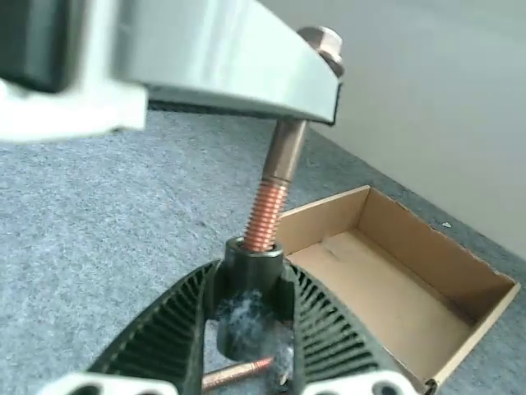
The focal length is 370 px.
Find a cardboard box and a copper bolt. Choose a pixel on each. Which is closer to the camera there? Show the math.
Cardboard box: at (426, 296), depth ≈ 32.6 cm
Copper bolt: at (225, 376), depth ≈ 21.4 cm
Comparison: 21.4 < 32.6
Answer: copper bolt
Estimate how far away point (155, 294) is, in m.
0.26
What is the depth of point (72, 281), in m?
0.25
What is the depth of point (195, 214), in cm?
34.6
